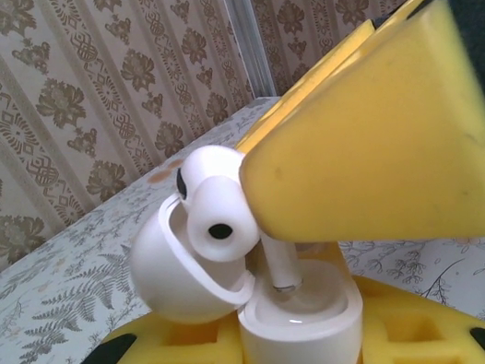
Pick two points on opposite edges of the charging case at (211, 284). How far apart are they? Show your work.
Actual span ≈ 3.9 cm
Endpoints: (132, 248), (359, 351)
Span in pixels = √((359 - 132)² + (351 - 248)²) = 249 px
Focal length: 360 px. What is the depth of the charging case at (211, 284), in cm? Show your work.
Distance from the camera = focal length · actual span / span in pixels = 360 · 3.9 / 249 = 5.6 cm
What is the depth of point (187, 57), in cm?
70.7
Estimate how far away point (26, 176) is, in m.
0.487
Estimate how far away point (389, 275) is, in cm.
30.7
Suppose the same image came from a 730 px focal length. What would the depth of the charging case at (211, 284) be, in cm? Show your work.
Distance from the camera = focal length · actual span / span in pixels = 730 · 3.9 / 249 = 11.4 cm
